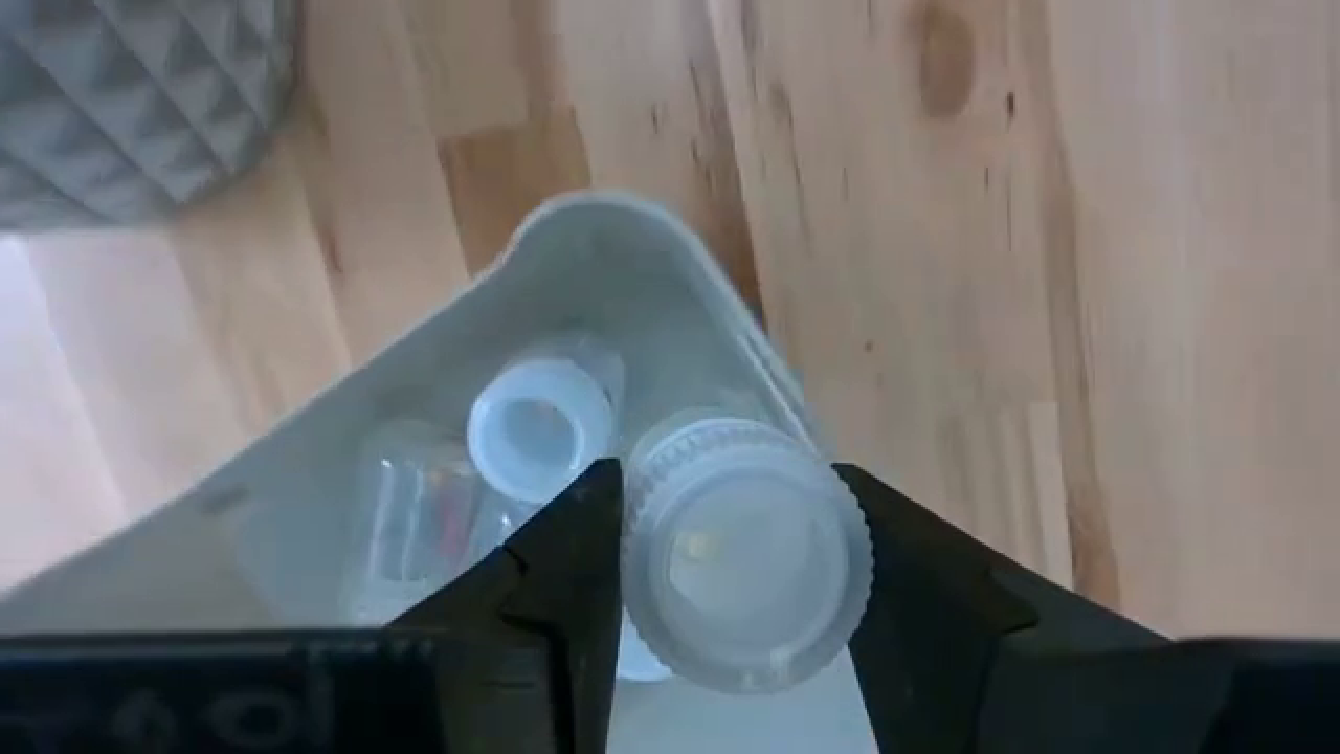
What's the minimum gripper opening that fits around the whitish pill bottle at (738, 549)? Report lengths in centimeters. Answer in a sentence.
Edge to edge, the whitish pill bottle at (738, 549) spans 3.2 centimeters.

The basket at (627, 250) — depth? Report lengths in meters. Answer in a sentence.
The camera is separated from the basket at (627, 250) by 0.215 meters.

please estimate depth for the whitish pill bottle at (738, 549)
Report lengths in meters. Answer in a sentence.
The whitish pill bottle at (738, 549) has a depth from the camera of 0.086 meters.

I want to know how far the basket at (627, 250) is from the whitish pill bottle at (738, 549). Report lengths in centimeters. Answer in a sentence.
The direct distance between the basket at (627, 250) and the whitish pill bottle at (738, 549) works out to 14.6 centimeters.

